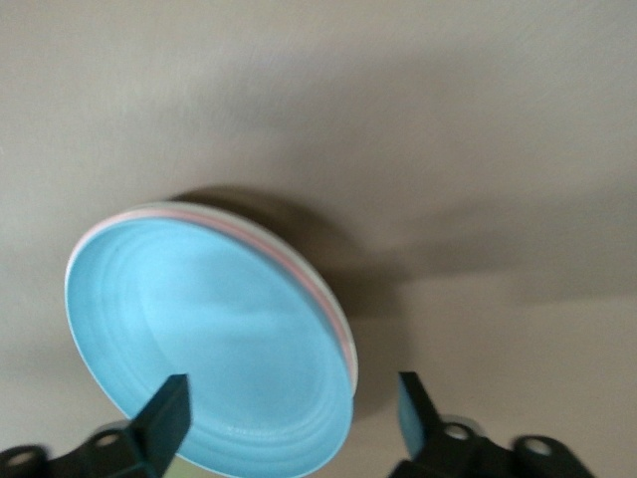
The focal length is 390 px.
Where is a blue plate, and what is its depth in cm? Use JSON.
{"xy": [171, 296], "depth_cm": 25.0}
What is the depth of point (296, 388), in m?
0.247
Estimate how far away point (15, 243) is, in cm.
31.9
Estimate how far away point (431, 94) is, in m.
0.174
